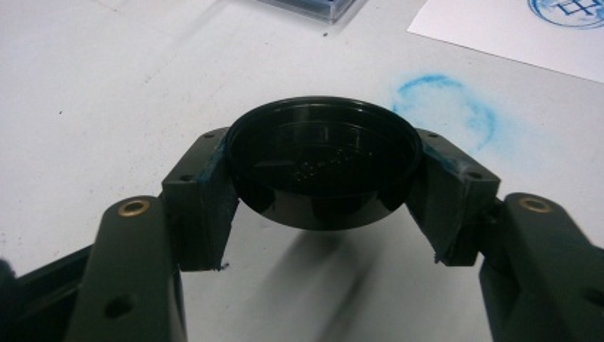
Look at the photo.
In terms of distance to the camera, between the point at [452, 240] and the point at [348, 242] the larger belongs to the point at [348, 242].
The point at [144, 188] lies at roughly 15.2 cm from the camera.
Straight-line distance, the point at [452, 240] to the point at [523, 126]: 10.2 cm.
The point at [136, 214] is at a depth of 6.1 cm.
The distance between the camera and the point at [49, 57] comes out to 21.5 cm.
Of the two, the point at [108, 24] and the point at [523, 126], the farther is the point at [108, 24].
